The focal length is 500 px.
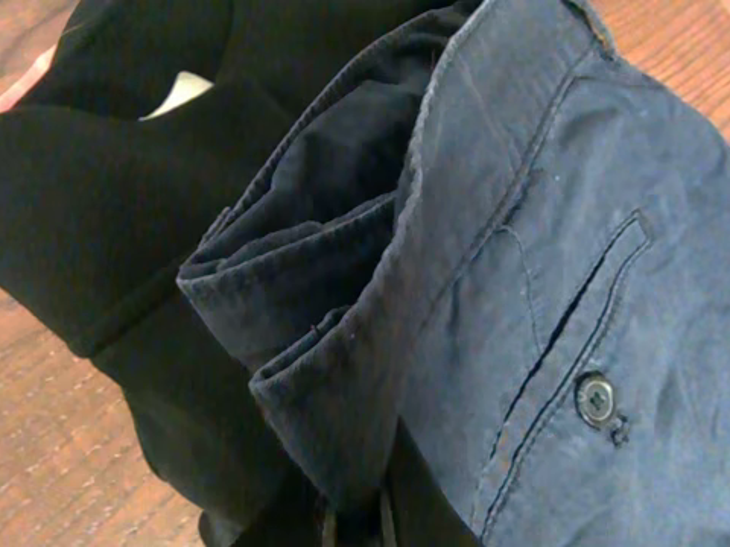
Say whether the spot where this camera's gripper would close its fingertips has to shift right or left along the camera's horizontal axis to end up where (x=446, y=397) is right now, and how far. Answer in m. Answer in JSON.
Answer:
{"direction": "right", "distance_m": 0.028}

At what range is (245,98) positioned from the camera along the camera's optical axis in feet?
0.594

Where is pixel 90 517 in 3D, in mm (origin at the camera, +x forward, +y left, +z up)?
(169, 96, -85)

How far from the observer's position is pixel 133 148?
15.8 centimetres

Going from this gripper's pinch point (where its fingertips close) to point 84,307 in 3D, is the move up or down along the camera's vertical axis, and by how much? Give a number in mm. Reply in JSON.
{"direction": "up", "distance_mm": 24}

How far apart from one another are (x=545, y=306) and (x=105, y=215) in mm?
144

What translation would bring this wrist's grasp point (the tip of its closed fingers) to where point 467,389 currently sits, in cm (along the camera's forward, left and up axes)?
(6.4, -3.5, -0.3)

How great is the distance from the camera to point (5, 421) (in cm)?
16.9

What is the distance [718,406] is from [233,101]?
211 mm

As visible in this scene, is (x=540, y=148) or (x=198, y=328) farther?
(x=540, y=148)

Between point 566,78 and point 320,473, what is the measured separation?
0.570 ft

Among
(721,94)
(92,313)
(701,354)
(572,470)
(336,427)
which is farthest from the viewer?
(721,94)

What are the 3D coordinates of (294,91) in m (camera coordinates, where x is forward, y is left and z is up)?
(0.188, 0.027, 0.070)

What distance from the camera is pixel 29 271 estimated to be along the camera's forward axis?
0.141 meters

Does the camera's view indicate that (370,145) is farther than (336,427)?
Yes

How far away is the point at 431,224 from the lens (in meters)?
0.162

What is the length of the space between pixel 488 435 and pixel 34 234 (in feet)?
0.494

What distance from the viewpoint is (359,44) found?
200 mm

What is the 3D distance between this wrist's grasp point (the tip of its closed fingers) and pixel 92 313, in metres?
0.094

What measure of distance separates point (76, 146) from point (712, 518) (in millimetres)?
249

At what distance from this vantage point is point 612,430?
0.165 meters

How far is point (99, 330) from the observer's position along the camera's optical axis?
14.2 centimetres

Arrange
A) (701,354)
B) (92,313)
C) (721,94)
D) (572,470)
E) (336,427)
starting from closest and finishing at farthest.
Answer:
(336,427), (92,313), (572,470), (701,354), (721,94)

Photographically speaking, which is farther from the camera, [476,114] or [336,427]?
[476,114]

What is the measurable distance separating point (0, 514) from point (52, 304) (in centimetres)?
8.2

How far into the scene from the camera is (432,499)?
0.204 feet

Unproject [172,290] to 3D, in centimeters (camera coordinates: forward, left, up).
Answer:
(14.7, 5.8, -0.5)
